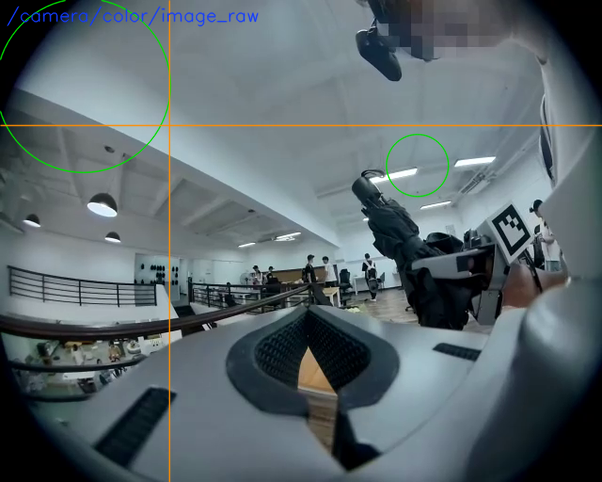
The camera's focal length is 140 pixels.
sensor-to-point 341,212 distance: 5.81 m
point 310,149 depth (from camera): 2.83 m
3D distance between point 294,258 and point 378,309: 4.02 m
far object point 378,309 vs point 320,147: Point 378,309
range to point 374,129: 2.32 m
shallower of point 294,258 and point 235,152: Point 235,152
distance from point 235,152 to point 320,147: 2.07 m
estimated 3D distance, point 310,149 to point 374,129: 1.44 m
